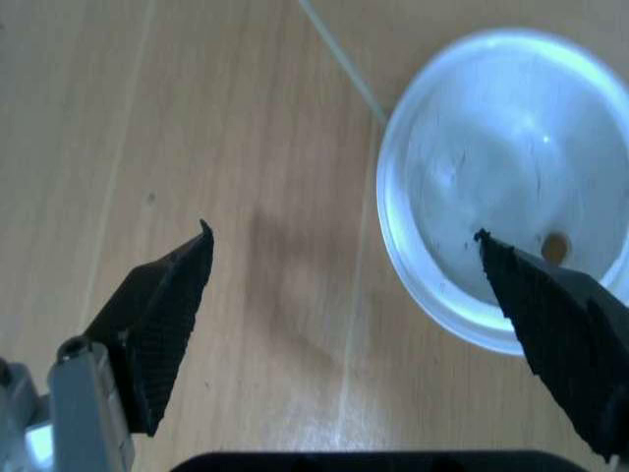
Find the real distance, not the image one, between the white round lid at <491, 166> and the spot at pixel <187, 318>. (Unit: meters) 0.126 m.
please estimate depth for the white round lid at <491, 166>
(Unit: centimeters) 13.2 cm.
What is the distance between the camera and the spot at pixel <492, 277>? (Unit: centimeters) 11.2 cm.
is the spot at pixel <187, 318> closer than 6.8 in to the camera Yes.
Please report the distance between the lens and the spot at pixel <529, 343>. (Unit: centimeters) 9.5 cm.
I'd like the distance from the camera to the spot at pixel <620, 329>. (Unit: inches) 2.7 in.
